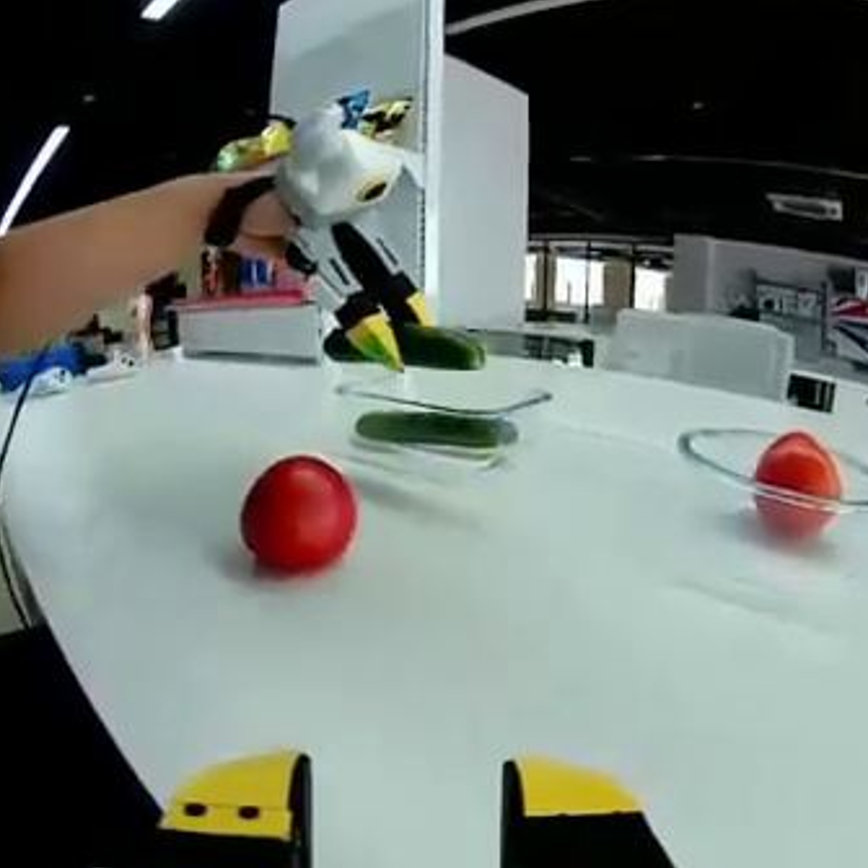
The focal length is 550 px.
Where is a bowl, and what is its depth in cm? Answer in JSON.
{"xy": [791, 475], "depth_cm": 32.7}
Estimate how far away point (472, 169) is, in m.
3.049
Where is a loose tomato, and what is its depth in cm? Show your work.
Location: (299, 514)
Edges: (254, 562), (342, 474)
Size in the image = √((342 − 254)² + (562 − 474)²) = 124 px
Physical size ≈ 7.3 cm
Depth = focal length × physical size / size in the image = 550 × 7.3 / 124 = 32.4 cm
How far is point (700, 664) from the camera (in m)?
0.231
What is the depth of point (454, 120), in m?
2.810
